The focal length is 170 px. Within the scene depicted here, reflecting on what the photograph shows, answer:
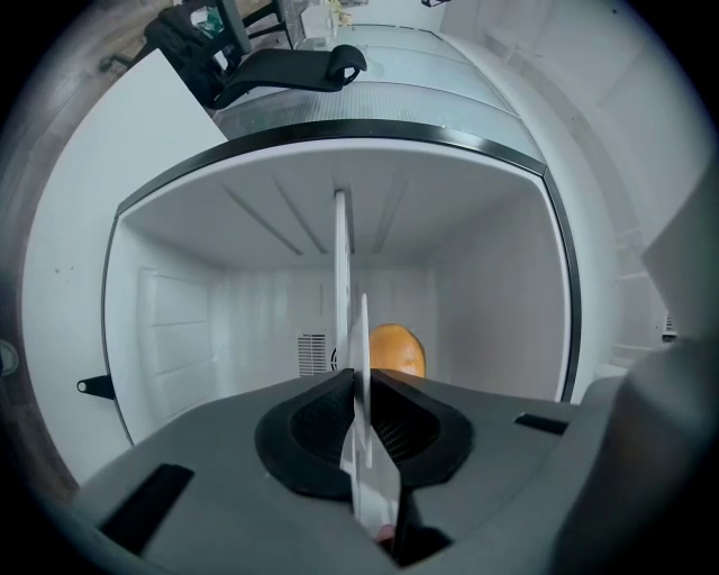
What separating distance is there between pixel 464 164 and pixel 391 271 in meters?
0.199

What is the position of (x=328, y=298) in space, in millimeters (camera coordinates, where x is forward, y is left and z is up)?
(269, 51, -18)

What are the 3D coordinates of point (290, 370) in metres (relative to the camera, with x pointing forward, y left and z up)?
(0.256, 0.118, -0.140)

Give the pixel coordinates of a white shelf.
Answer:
(337, 258)

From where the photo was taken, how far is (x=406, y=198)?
0.398 feet

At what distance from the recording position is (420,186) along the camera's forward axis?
10.8cm

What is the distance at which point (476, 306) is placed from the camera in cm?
16.5

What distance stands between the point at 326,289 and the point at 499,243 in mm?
236

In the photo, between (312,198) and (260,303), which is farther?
(260,303)

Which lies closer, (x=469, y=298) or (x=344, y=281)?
(x=344, y=281)

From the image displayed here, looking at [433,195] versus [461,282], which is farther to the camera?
[461,282]

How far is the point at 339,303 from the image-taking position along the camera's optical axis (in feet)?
0.368

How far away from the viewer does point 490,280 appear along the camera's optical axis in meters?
0.143

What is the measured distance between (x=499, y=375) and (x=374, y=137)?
214mm

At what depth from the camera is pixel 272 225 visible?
15.2 cm

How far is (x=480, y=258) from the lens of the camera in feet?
0.508

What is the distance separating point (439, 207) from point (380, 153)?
76 mm

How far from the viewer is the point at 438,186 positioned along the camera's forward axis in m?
0.106
